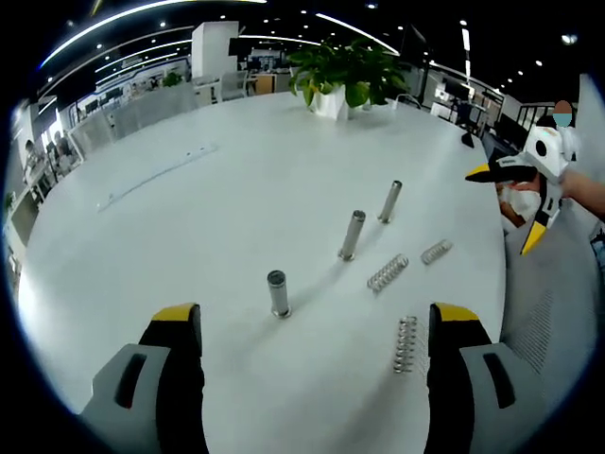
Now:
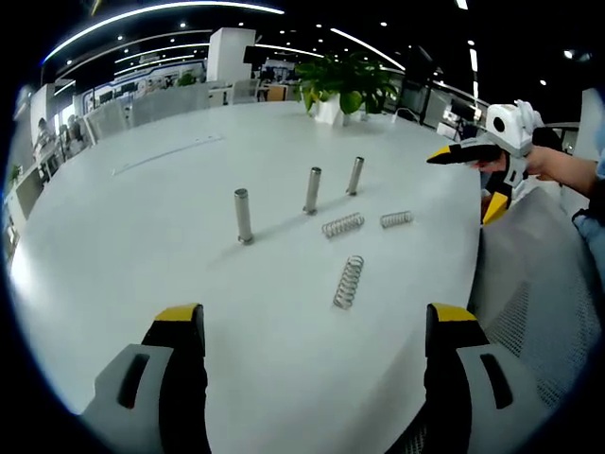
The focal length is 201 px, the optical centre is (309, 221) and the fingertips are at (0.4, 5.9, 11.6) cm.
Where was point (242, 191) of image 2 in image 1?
[278, 276]
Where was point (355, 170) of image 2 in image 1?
[391, 197]
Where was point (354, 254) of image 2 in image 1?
[406, 314]
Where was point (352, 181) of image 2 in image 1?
[386, 207]
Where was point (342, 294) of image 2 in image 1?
[398, 360]
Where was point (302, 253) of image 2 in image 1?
[350, 318]
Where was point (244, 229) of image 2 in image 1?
[279, 305]
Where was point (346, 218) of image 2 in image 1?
[391, 263]
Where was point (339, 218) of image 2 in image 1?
[385, 266]
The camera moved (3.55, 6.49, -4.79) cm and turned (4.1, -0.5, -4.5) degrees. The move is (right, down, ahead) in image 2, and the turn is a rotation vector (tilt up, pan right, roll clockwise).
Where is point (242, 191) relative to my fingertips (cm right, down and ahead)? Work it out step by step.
In image 1: (278, 276)
Lens distortion: small
Corrected for the turn = (278, 276) rotated by (-4.1, 0.5, 4.5) degrees = (274, 289)
Disparity in y = 289 - 191 = 98 px
Pixels from centre = 289 - 221 = 68 px
Depth = (focal length * move down - pixels from centre * move ahead) / disparity = (201 * 6.49 - 68 * (-4.79)) / 98 = (1304.49 - (-325.72)) / 98 = 1630.21 / 98 = 16.6 cm
Right of the camera: about -5.8 cm
Down from the camera: about -2.6 cm
From the fingertips = (right, down, depth) - fingertips = (-5.8, -2.6, 16.6) - (0.4, 5.9, 11.6) = (-6.2, -8.5, 5.0) cm
Between the fingers? no
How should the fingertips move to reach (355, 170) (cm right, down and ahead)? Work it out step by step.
In image 1: (391, 197)
Lens distortion: small
Corrected for the turn = (391, 197) rotated by (-4.1, 0.5, 4.5) degrees = (394, 218)
Disparity in y = 218 - 170 = 48 px
Pixels from centre = 218 - 221 = -3 px
Depth = (focal length * move down - pixels from centre * move ahead) / disparity = (201 * 6.49 - (-3) * (-4.79)) / 48 = (1304.49 - 14.37) / 48 = 1290.12 / 48 = 26.9 cm
Right of the camera: about 6.4 cm
Down from the camera: about -7.1 cm
From the fingertips = (right, down, depth) - fingertips = (6.4, -7.1, 26.9) - (0.4, 5.9, 11.6) = (6.0, -13.0, 15.3) cm
Between the fingers? no
